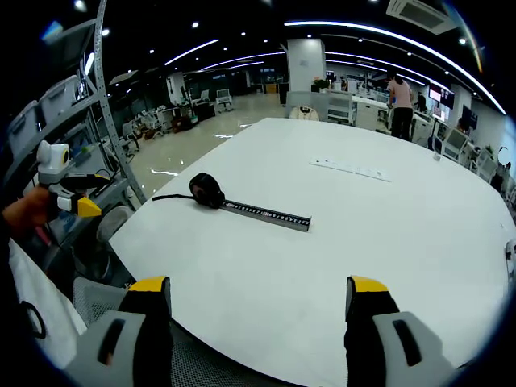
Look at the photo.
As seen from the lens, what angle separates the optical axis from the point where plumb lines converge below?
52 deg
